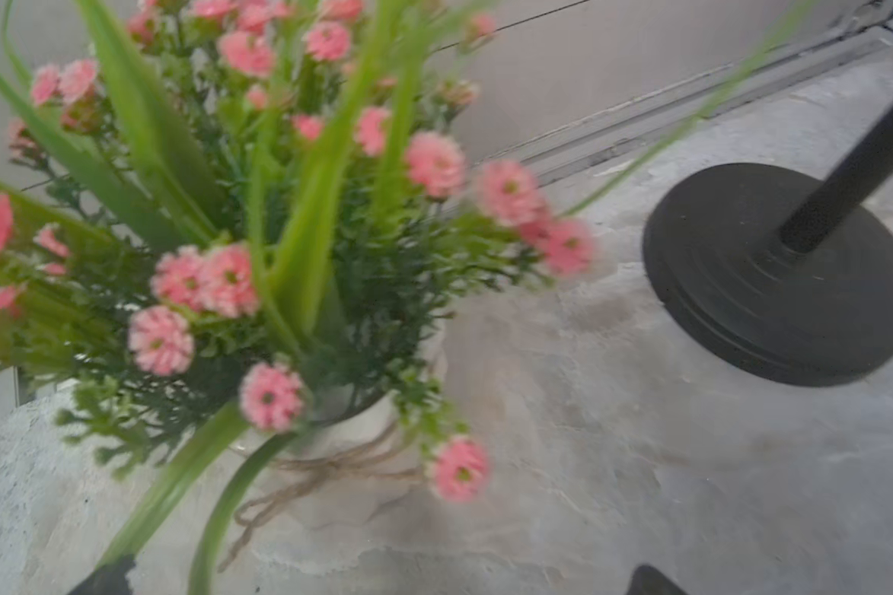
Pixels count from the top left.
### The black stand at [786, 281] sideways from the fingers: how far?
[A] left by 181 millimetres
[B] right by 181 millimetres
[B]

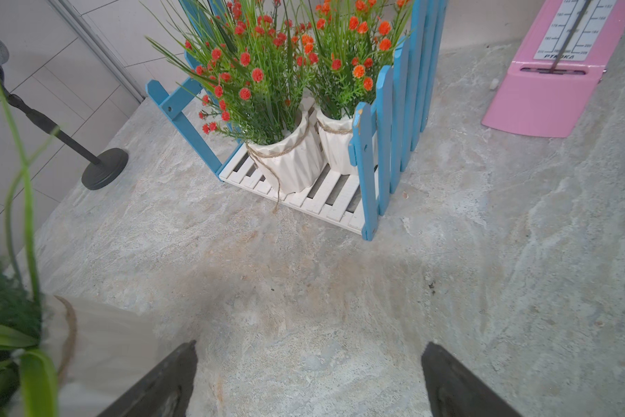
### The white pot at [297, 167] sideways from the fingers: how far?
Left by 20 millimetres.

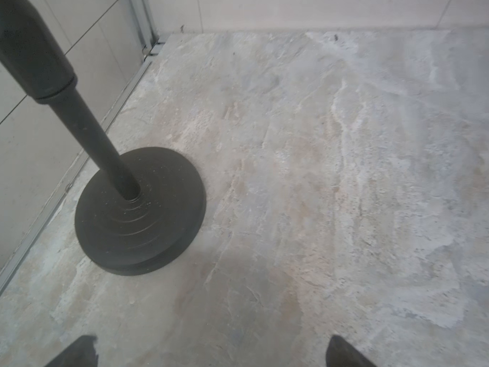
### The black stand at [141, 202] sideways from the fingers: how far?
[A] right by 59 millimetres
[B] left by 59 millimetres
[B]

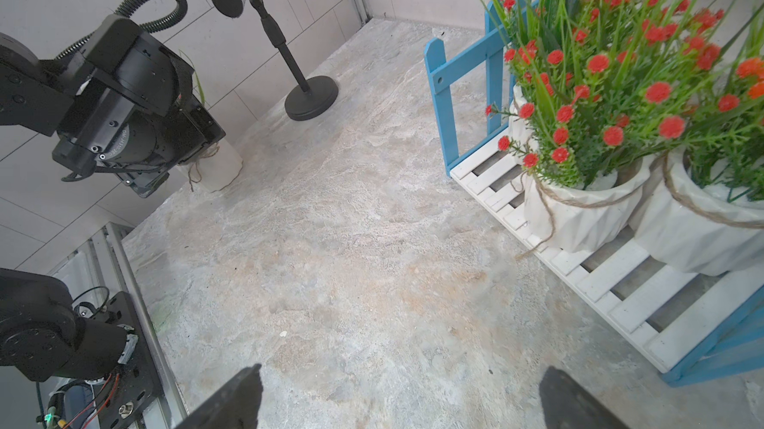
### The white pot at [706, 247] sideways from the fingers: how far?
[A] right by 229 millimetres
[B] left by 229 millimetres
[A]

